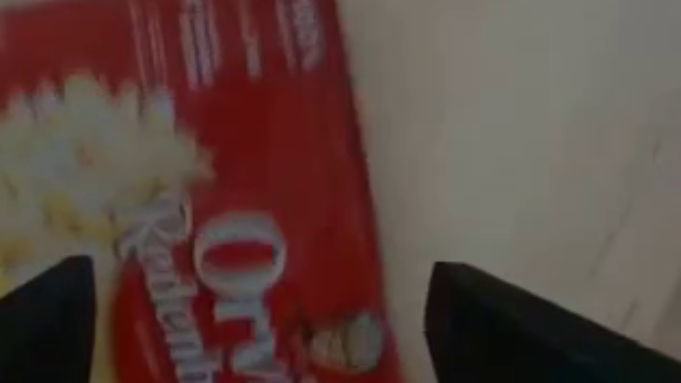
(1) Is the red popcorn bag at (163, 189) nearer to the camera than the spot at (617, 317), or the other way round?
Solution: red popcorn bag at (163, 189)
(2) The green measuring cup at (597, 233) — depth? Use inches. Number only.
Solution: Green measuring cup not found.
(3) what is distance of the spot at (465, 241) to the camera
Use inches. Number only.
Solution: 6.1
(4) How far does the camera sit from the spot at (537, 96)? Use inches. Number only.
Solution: 6.4
